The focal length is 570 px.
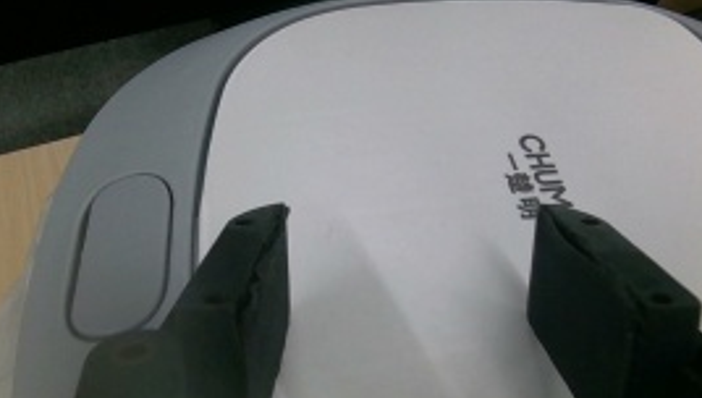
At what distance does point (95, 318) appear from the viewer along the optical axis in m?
0.111

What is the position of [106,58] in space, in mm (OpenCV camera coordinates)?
(-657, -376, 1548)

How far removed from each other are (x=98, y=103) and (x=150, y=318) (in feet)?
4.885

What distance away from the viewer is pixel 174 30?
1.574 meters

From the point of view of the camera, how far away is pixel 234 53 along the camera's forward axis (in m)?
0.163

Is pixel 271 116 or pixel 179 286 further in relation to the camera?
pixel 271 116

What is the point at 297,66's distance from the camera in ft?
0.539

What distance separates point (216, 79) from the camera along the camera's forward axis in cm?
15.5

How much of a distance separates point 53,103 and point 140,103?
148.3cm

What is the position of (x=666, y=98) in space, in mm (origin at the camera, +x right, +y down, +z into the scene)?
(89, -29, 160)

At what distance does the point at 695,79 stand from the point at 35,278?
18.0 cm

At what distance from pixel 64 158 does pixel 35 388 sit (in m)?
0.414

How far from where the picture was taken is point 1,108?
1426 mm

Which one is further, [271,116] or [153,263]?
[271,116]

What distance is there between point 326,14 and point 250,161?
0.069 metres

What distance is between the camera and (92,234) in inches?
4.91

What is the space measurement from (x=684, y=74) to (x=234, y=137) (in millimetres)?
130

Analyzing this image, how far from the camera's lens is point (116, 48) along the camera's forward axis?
157.4 cm

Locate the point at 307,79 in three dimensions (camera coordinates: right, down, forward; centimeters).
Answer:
(-1.2, -3.3, 16.2)

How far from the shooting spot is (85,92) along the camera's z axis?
147.1 cm
